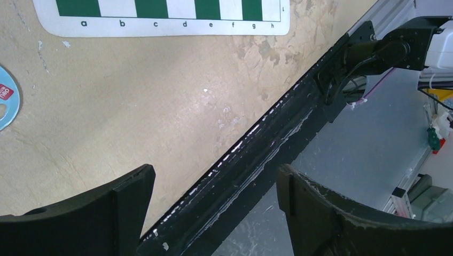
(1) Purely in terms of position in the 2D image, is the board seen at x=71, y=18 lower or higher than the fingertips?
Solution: higher
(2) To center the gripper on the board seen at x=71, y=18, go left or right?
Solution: left
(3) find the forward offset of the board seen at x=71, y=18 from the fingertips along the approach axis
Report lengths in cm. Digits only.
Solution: 15.9
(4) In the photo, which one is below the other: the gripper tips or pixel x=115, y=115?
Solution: the gripper tips
